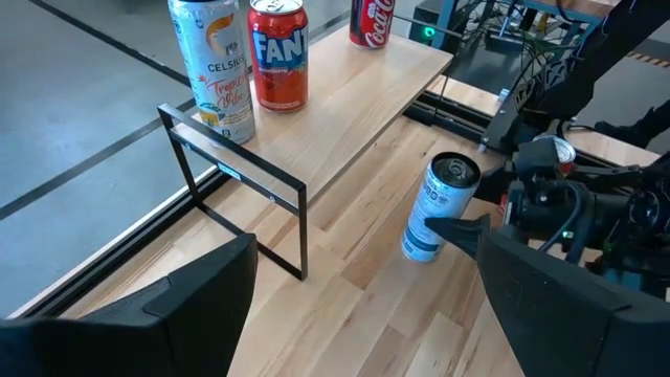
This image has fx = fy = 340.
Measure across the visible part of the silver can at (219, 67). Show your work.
Real span ≈ 5.5 cm
Edge pixels: (188, 76), (245, 61)
Apparent span = sqrt((245 - 188)^2 + (76 - 61)^2) = 59 px
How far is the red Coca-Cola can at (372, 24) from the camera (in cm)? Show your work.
Real span ≈ 6.4 cm
Edge pixels: (350, 24), (391, 24)
Apparent span = 391 - 350 = 41 px
Depth = focal length * real span / apparent span = 340 * 6.4 / 41 = 53.1 cm
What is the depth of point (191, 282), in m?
0.07
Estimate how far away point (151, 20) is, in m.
2.81
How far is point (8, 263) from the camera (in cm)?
138.2
